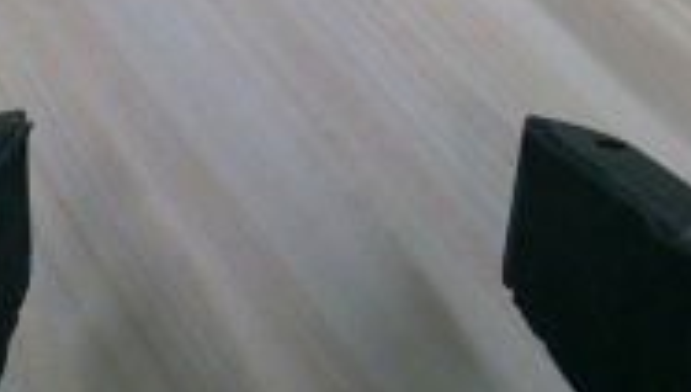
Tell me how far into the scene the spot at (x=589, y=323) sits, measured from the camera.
about 8.7 centimeters

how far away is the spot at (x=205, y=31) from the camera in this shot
about 13.9 centimeters

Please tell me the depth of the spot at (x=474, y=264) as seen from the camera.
about 13.3 centimeters

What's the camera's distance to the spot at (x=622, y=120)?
about 14.6 centimeters

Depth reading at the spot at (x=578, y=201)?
about 8.7 centimeters

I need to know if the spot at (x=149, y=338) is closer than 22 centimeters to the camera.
yes

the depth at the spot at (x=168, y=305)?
about 12.3 centimeters

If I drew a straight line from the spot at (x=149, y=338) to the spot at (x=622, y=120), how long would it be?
about 8.7 centimeters

